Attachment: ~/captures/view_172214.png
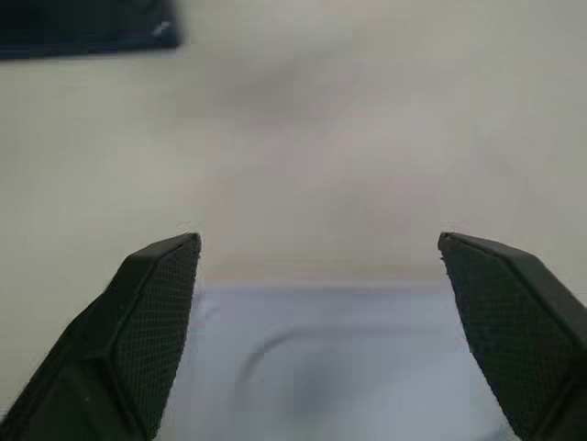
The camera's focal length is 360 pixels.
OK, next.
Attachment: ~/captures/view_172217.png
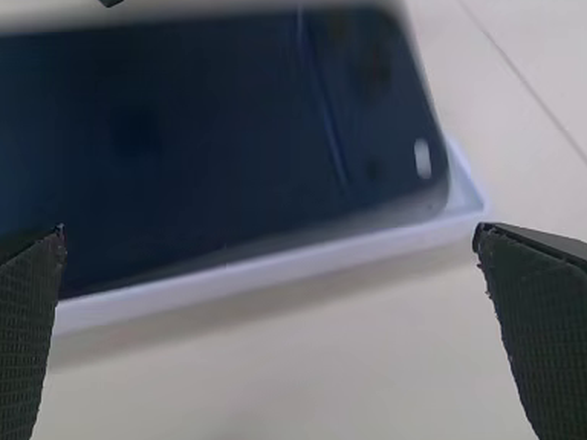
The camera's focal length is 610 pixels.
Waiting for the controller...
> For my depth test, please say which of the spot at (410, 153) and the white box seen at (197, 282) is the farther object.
It would be the spot at (410, 153).
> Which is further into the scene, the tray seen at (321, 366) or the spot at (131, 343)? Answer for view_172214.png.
The more distant is the tray seen at (321, 366).
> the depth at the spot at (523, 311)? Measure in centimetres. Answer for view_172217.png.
Roughly 9.2 centimetres.
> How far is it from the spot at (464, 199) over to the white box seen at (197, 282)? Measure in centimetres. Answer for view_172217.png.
Straight line: 10.2 centimetres.
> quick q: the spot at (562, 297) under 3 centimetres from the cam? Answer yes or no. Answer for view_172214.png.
no
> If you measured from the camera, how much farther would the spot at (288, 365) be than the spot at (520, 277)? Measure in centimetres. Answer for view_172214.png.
Roughly 9.5 centimetres farther from the camera.
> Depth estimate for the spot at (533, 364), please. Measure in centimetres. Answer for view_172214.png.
Roughly 6.4 centimetres.
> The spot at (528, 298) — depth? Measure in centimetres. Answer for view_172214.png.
About 6.5 centimetres.
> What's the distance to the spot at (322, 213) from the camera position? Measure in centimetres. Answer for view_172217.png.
19.0 centimetres.
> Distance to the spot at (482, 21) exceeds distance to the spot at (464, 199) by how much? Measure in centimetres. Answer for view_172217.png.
Something like 7.0 centimetres.
